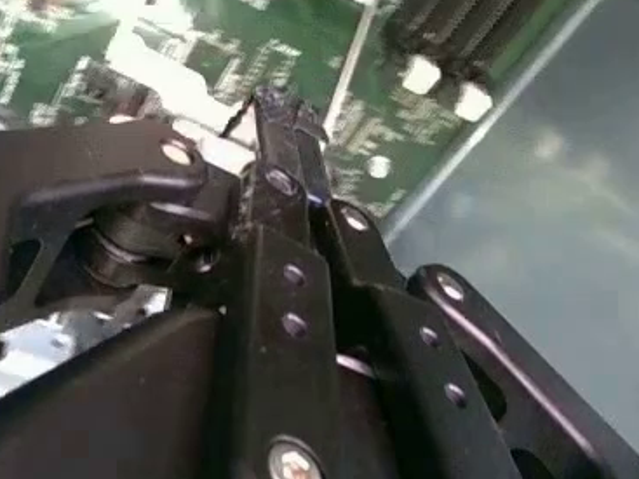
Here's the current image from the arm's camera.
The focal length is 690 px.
Question: what is distance of the spot at pixel 498,209 to the camera
Measure in m.
Answer: 0.219

Question: What's the z-distance of the spot at pixel 443,283 from the camera, in m?
Answer: 0.124

Question: camera to the spot at pixel 115,82 distance pls
Measure in m.
Answer: 0.212

